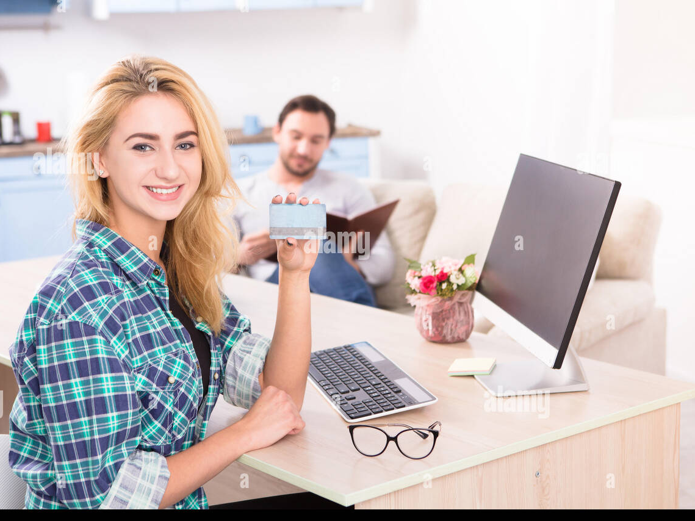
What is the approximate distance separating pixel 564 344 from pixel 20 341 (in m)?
0.87

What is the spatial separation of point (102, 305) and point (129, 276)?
104 mm

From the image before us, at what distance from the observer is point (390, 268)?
10.1 feet

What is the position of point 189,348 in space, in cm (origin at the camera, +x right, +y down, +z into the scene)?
(-25, 14, 140)

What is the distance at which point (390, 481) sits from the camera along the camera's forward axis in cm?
125

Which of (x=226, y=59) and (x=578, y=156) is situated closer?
(x=578, y=156)

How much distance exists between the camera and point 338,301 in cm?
234

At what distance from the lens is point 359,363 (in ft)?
5.77

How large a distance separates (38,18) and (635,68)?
309cm

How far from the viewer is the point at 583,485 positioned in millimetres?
1486

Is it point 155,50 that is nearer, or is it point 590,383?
point 590,383

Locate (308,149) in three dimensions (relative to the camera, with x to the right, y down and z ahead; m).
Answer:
(-0.15, -0.42, 3.31)

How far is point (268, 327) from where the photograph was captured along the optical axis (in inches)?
81.1

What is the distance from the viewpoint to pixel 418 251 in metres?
3.20

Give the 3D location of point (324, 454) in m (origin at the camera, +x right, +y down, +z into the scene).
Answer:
(-0.04, 0.30, 1.36)

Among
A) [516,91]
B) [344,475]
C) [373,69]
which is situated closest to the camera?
[344,475]

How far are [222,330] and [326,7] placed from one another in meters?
4.05

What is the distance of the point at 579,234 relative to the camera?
1506 mm

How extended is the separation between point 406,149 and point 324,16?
38.6 inches

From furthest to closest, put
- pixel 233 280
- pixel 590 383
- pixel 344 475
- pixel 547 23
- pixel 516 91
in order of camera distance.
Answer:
1. pixel 516 91
2. pixel 547 23
3. pixel 233 280
4. pixel 590 383
5. pixel 344 475

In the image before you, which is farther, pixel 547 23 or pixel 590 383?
pixel 547 23

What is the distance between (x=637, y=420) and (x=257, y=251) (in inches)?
68.1

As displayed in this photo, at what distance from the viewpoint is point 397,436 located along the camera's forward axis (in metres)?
1.36
